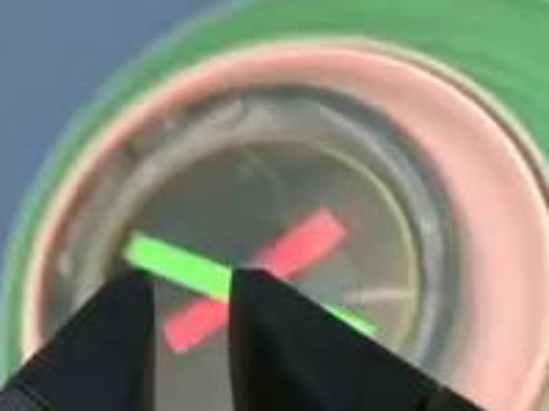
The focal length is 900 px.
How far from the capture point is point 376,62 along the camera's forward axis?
33.9 centimetres

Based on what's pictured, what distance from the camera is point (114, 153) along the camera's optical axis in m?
0.355

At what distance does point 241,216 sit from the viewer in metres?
0.343

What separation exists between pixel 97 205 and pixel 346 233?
0.097 m

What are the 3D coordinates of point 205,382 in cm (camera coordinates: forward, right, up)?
(31.7, -2.6, -6.2)

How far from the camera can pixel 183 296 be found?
33.4 centimetres

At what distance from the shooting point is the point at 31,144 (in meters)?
0.431

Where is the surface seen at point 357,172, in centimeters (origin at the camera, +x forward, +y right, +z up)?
(33.6, 2.8, 1.2)

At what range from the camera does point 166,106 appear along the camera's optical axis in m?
0.358

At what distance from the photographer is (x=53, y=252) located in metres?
0.343

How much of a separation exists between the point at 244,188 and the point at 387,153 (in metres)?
0.055

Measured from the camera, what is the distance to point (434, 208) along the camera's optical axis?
31.9 centimetres

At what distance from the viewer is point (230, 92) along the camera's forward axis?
14.00 inches

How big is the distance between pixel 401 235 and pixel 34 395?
0.260m

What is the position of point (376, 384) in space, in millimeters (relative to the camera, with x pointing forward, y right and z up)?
(78, 8, -15)

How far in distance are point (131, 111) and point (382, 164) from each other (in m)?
0.102
